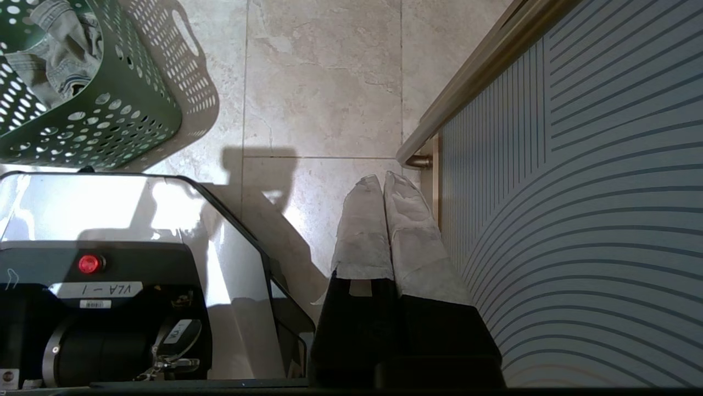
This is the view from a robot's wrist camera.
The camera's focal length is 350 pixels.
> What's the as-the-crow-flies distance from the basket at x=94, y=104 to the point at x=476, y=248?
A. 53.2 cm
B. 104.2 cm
A
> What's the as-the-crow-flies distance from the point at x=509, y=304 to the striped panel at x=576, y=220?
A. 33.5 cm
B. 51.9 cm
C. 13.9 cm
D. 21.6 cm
C
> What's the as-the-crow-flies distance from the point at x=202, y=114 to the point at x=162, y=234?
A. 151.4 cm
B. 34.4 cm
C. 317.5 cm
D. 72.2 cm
B
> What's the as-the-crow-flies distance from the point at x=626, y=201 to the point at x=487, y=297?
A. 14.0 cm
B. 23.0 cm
B
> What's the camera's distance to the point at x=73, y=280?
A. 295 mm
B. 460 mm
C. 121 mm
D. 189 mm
B
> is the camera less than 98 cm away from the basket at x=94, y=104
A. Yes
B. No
A
